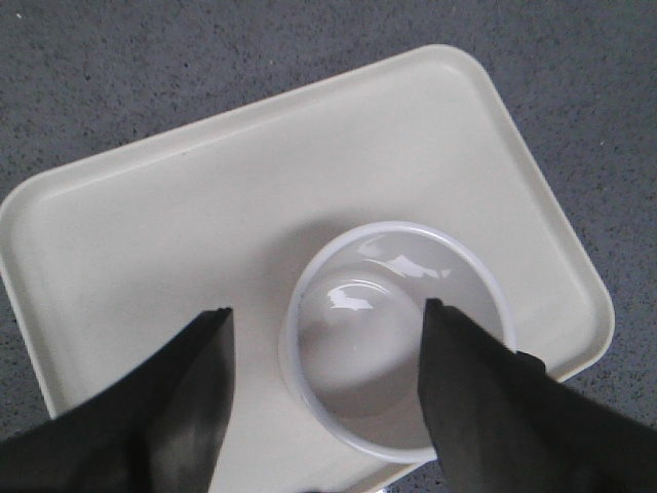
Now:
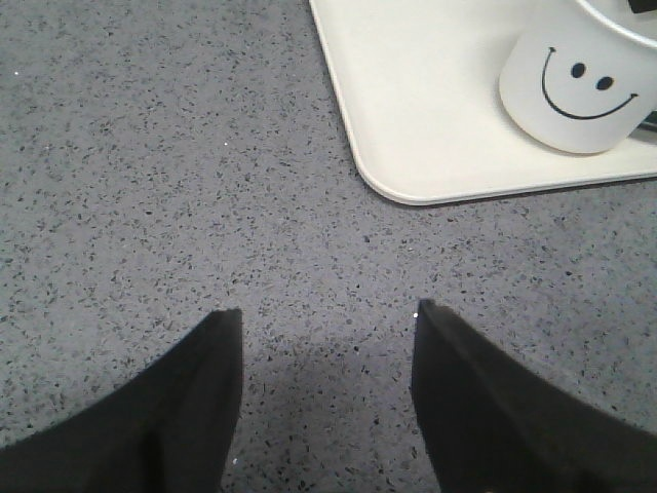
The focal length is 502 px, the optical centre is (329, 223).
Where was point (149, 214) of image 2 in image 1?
out of view
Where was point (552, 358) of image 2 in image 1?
out of view
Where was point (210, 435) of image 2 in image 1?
on the gripper
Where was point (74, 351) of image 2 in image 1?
out of view
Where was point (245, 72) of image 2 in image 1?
out of view
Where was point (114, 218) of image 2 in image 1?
out of view
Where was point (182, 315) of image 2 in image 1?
out of view
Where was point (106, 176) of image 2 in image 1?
out of view
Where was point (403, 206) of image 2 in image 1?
out of view
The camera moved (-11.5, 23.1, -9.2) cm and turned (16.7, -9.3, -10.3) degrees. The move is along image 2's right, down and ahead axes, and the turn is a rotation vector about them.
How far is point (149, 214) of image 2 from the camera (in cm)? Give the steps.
Match in image 1: out of view, so can't triangulate
Depth: about 26.3 cm
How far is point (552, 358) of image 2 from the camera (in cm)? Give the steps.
Match in image 1: out of view, so can't triangulate
Depth: about 24.6 cm
